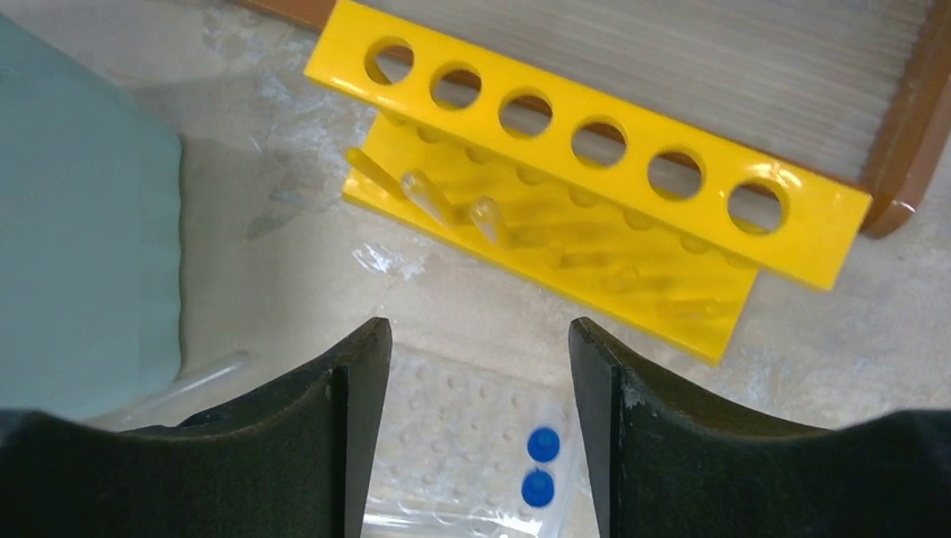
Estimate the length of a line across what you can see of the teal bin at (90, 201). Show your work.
Physical size ≈ 16.7 cm
Edges: (90, 72), (90, 416)
Size in the image = 416 - 72 = 344 px
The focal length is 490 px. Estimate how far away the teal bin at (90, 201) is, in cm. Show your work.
Depth = focal length * physical size / size in the image = 490 * 16.7 / 344 = 23.8 cm
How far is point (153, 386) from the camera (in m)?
0.27
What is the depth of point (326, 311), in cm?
29.2
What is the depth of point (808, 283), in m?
0.17
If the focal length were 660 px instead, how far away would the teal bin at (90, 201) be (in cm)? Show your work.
Depth = focal length * physical size / size in the image = 660 * 16.7 / 344 = 32.0 cm
